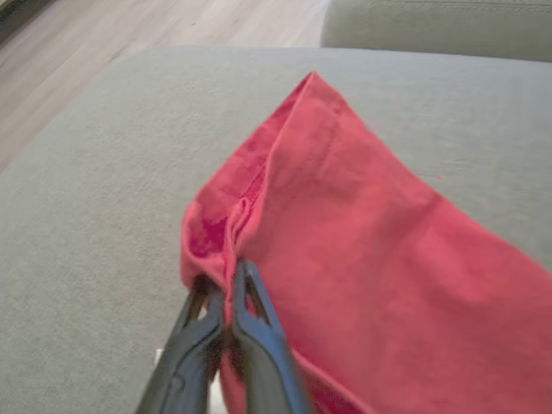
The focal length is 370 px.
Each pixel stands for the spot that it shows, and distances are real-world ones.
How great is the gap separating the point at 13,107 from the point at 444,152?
1.90 metres

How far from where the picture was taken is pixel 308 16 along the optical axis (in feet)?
3.81

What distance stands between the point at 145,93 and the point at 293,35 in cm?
78.3

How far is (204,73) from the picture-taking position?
1.427 ft

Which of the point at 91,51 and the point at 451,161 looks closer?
the point at 451,161

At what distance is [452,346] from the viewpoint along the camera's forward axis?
6.23 inches

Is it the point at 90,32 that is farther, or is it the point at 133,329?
the point at 90,32

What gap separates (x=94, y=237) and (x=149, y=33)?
4.758ft

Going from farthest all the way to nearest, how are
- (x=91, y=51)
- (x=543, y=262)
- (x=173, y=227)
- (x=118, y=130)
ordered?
(x=91, y=51), (x=118, y=130), (x=173, y=227), (x=543, y=262)

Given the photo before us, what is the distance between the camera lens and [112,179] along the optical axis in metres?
0.36

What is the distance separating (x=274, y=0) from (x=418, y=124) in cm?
120.1

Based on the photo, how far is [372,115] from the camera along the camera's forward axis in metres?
0.29

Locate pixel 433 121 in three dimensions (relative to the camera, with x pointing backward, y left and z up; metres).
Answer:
(-0.269, -0.104, 0.056)

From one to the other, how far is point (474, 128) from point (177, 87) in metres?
0.31

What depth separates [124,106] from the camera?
458 mm

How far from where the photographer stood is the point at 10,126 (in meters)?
1.47

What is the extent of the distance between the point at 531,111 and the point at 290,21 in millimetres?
1064

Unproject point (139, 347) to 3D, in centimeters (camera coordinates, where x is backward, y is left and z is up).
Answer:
(-23.3, 9.1, -9.4)

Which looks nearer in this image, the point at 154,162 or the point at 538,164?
the point at 538,164

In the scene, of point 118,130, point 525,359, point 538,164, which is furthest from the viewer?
point 118,130

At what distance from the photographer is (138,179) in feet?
1.14

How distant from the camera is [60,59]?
1712mm

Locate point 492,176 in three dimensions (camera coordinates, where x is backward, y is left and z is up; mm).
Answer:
(-228, -120, 17)
